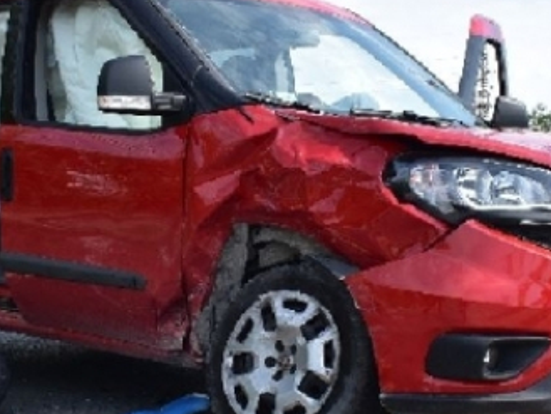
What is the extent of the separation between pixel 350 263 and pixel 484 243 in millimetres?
481

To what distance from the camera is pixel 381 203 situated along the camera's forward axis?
13.2 feet

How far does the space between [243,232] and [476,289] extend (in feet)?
3.21

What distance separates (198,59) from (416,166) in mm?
1108

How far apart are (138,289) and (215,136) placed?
0.74 meters

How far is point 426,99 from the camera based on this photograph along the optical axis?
5306mm

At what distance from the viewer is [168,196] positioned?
4.60 metres

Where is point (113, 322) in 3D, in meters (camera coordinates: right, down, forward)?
(-0.68, 0.48, 4.93)

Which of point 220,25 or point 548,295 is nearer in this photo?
point 548,295

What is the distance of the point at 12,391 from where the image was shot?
5.94 meters

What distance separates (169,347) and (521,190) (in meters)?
1.58

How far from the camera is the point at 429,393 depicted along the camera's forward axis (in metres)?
3.97

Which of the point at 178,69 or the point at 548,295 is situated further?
the point at 178,69

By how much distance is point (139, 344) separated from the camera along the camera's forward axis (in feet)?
16.0

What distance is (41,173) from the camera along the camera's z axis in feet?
16.8

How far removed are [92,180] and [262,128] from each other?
91 cm

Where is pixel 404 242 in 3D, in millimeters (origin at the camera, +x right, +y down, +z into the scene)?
(433, 118, 3986)

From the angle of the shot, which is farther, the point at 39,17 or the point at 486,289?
the point at 39,17

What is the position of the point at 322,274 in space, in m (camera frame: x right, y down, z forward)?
(0.17, 0.24, 4.19)

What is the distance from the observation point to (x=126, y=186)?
476 cm

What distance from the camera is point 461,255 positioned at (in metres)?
3.92
